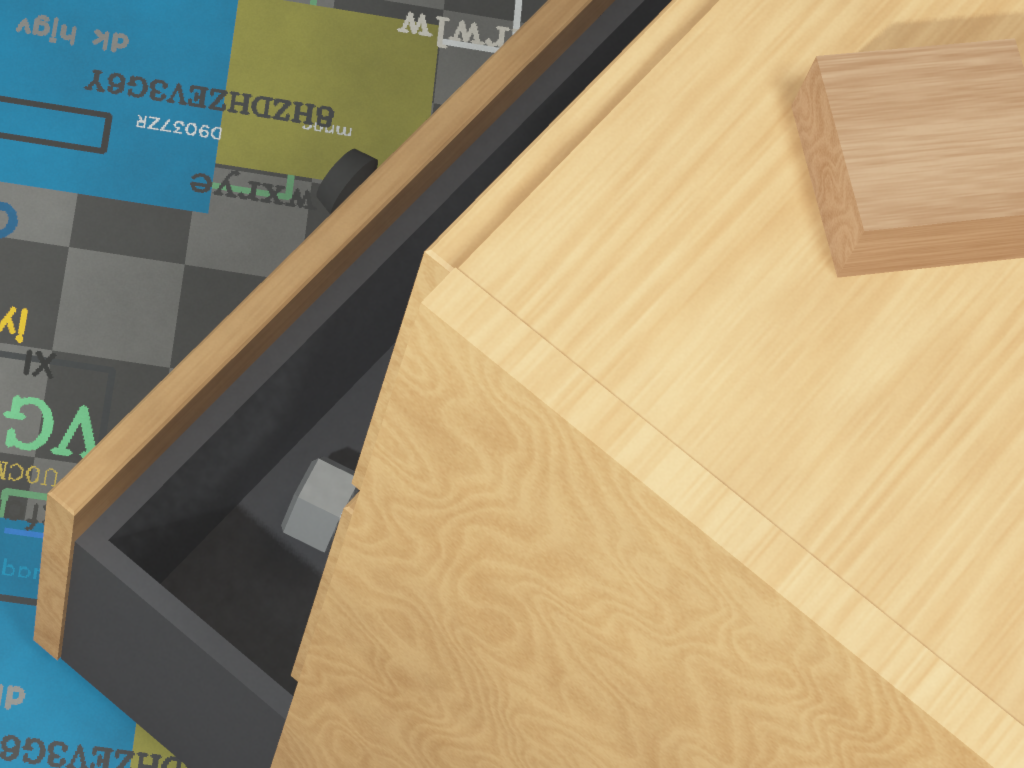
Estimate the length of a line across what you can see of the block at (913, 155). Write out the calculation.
Actual span: about 5.3 cm
Opposite edges: (904, 48), (923, 268)
Apparent span = sqrt((923 - 904)^2 + (268 - 48)^2) = 221 px
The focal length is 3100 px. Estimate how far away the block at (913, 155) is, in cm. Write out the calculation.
Depth = focal length * actual span / apparent span = 3100 * 5.3 / 221 = 74.3 cm
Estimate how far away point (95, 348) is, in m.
1.230
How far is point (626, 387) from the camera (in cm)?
71.5
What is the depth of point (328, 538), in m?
1.172
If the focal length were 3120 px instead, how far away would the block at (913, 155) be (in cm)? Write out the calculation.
Depth = focal length * actual span / apparent span = 3120 * 5.3 / 221 = 74.8 cm
